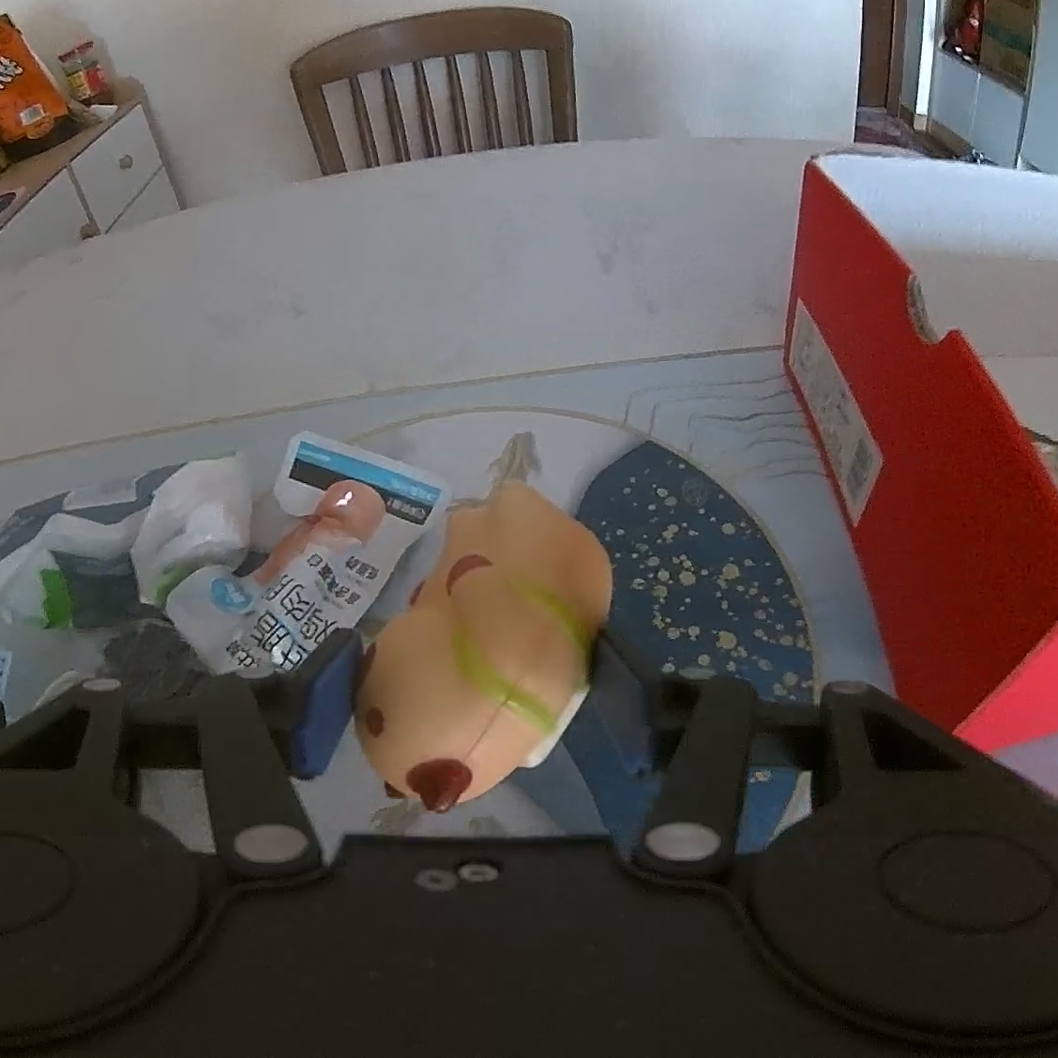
- Where the tan plush animal toy is the reference, is the open red box at pixel <956, 477> right or left of it in the photo?
- right
- In this gripper camera view, is the tan plush animal toy too wide to fit between fingers that open to 1.8 cm? Write 1 for yes and 0 for no.
- 1
- In the image, should the tan plush animal toy move up or down to reach the open red box at pixel <956, 477>?
- up
